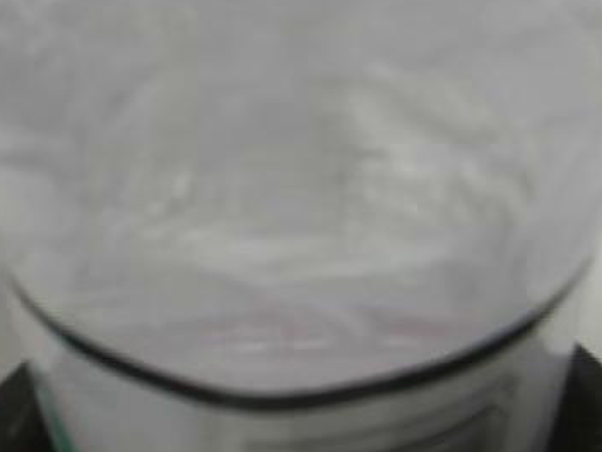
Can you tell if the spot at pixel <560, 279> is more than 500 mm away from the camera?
no

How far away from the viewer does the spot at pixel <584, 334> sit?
~230 mm

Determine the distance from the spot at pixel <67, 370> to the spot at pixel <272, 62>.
~251 mm

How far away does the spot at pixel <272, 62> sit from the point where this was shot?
~338 mm

